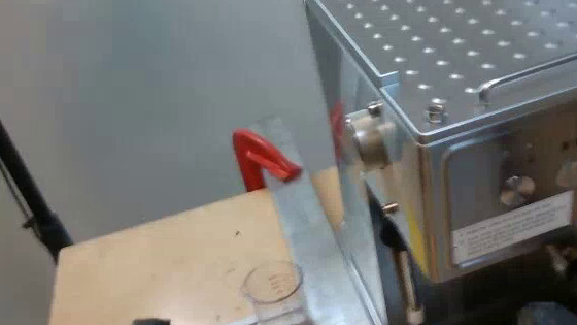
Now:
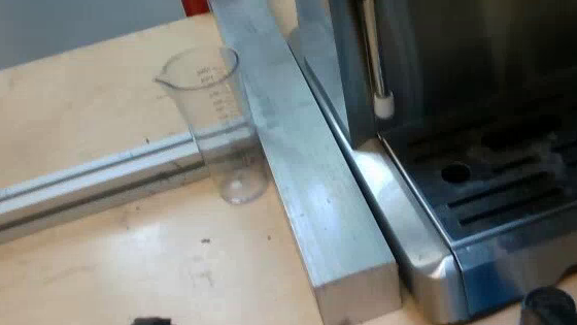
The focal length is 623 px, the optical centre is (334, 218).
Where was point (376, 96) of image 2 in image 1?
[410, 309]
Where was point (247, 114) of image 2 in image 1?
[305, 313]
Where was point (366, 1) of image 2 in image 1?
[402, 252]
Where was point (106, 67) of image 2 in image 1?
[182, 241]
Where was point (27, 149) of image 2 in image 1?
[119, 320]
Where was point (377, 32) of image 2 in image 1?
[409, 269]
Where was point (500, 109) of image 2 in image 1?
[510, 313]
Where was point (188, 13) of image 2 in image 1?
[248, 188]
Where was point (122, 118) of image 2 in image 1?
[196, 292]
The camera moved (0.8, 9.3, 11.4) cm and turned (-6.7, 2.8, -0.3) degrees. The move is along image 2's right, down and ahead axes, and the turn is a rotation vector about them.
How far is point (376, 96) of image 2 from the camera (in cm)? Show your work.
Same point in image 1: (410, 309)
Lens distortion: small
Corrected for the turn = (410, 309) rotated by (6.7, -2.8, 0.3) degrees = (378, 236)
Parallax in y = 236 - 96 = 140 px
Pixels from centre = 236 - 218 = 18 px
Depth = (focal length · move down - pixels from centre · move ahead) / parallax = (623 · 9.3 - 18 · 11.4) / 140 = (5793.9 - 205.2) / 140 = 5588.7 / 140 = 39.9 cm
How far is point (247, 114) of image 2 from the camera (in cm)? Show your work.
Same point in image 1: (305, 313)
Lens distortion: small
Corrected for the turn = (305, 313) rotated by (6.7, -2.8, 0.3) degrees = (275, 239)
Parallax in y = 239 - 114 = 125 px
Pixels from centre = 239 - 218 = 21 px
Depth = (focal length · move down - pixels from centre · move ahead) / parallax = (623 · 9.3 - 21 · 11.4) / 125 = (5793.9 - 239.4) / 125 = 5554.5 / 125 = 44.4 cm
